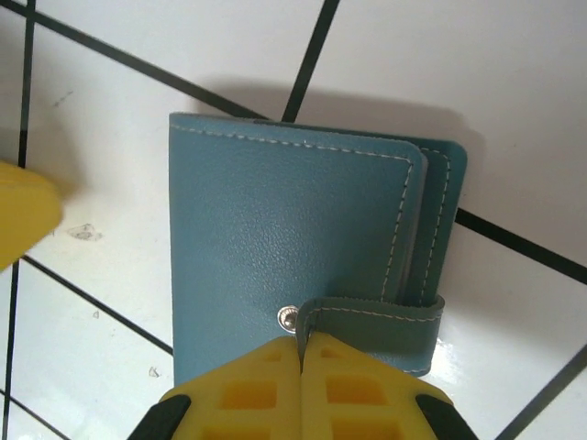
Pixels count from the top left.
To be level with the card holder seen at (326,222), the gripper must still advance 14 mm.
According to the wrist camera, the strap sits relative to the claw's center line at 5 mm up.
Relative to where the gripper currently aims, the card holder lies 6 mm right and 32 mm up.
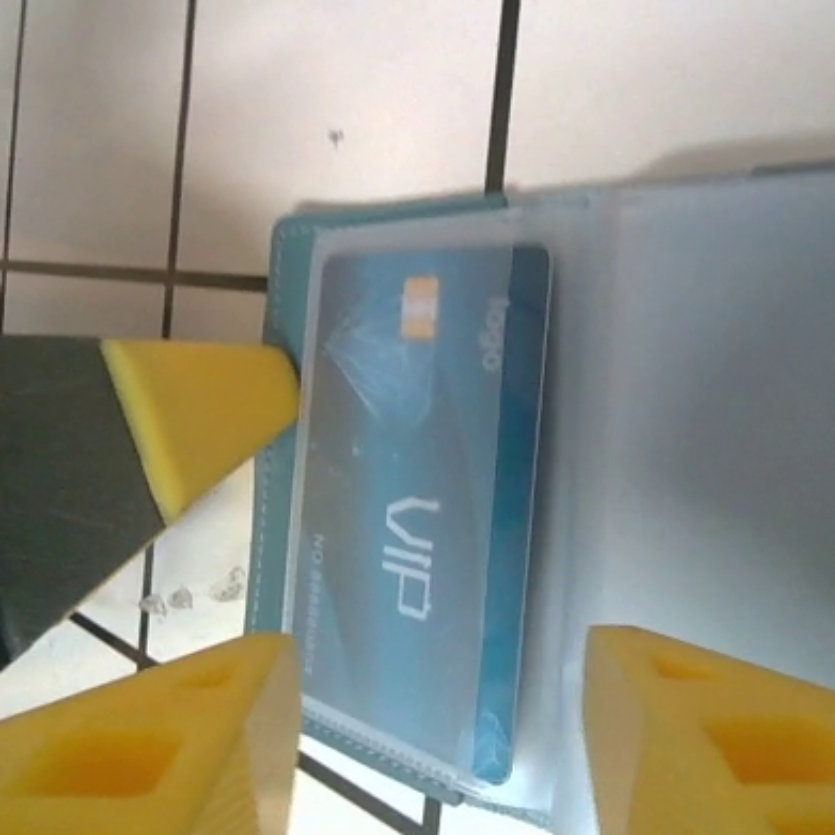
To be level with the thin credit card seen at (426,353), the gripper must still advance 65 mm.
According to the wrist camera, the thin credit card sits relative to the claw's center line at 8 mm up.
